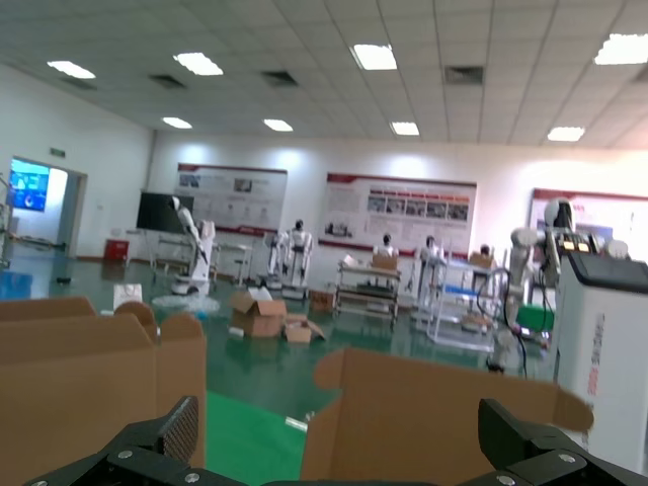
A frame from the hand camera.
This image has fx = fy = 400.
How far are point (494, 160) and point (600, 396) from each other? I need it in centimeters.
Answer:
About 489.0 cm.
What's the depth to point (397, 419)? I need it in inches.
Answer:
About 17.3 in.
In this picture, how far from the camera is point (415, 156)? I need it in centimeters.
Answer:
About 597.3 cm.
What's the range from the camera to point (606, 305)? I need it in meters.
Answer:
About 1.368 m.
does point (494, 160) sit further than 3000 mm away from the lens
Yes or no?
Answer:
Yes.
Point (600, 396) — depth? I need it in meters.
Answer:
About 1.365 m.
